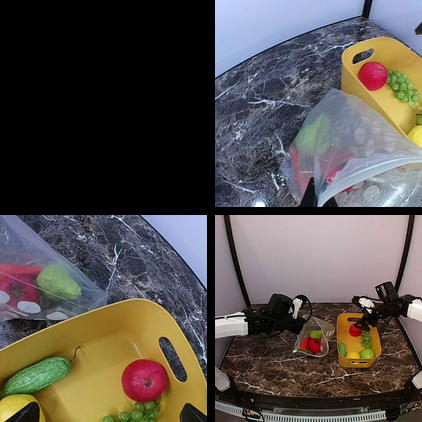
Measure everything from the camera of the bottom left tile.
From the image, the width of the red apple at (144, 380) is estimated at 7.2 cm.
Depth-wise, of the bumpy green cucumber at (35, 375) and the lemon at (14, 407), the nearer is the lemon.
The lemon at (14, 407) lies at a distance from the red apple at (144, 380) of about 19.1 cm.
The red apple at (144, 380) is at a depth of 23.5 cm.
